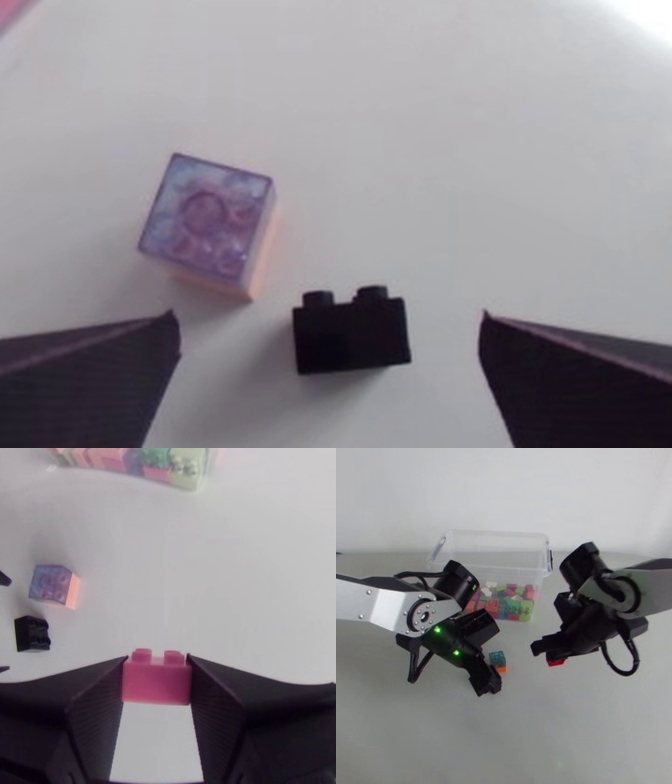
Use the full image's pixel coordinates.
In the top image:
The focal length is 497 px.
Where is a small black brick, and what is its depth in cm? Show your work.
Position in the image: (353, 333)
Edges: (295, 335), (406, 324)
Span in the image = sqrt((406 - 295)^2 + (335 - 324)^2) = 112 px
Real span ≈ 3.1 cm
Distance from the camera = focal length * real span / span in the image = 497 * 3.1 / 112 = 13.8 cm
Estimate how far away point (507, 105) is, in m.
0.19
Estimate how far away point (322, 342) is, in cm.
13.2
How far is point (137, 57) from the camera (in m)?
0.20
